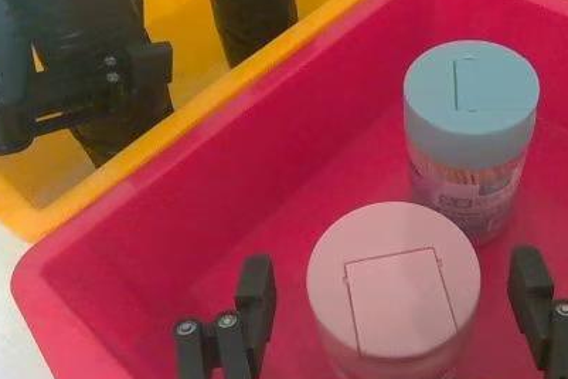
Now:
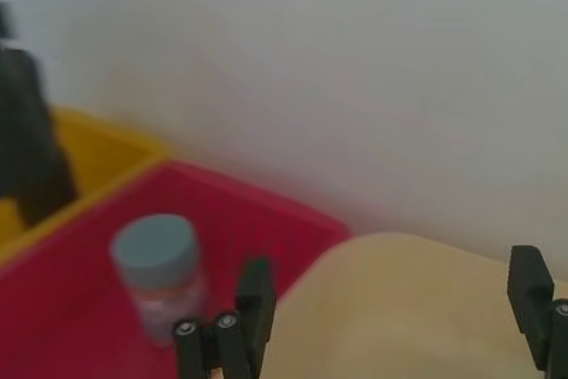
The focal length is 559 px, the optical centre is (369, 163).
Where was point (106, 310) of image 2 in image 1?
[354, 178]
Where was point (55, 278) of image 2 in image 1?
[293, 130]
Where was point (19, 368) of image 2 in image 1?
[248, 251]
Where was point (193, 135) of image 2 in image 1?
out of view
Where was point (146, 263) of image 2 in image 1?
[473, 128]
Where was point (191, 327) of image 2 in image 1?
on the gripper
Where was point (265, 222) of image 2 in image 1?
out of view
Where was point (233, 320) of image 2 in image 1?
on the gripper
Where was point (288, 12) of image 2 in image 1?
out of view
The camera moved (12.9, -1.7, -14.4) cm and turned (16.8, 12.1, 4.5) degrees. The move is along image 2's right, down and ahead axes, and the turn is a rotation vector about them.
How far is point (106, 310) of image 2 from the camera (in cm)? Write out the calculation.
Same point in image 1: (354, 178)
Lens distortion: small
Without the rotation = (354, 178) rotated by (-16.8, -12.1, -4.5) degrees = (237, 358)
Parallax in x = 237 - 106 = 131 px
Pixels from centre = 237 - 369 = -132 px
Depth = (focal length * move right - pixels from centre * move ahead) / parallax = (559 * 12.9 - (-132) * (-14.4)) / 131 = (7211.1 - 1900.8) / 131 = 5310.3 / 131 = 40.5 cm
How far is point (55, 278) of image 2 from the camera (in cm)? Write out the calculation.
Same point in image 1: (293, 130)
Lens distortion: small
Without the rotation = (293, 130) rotated by (-16.8, -12.1, -4.5) degrees = (167, 311)
Parallax in x = 167 - 55 = 112 px
Pixels from centre = 167 - 369 = -202 px
Depth = (focal length * move right - pixels from centre * move ahead) / parallax = (559 * 12.9 - (-202) * (-14.4)) / 112 = (7211.1 - 2908.8) / 112 = 4302.3 / 112 = 38.4 cm
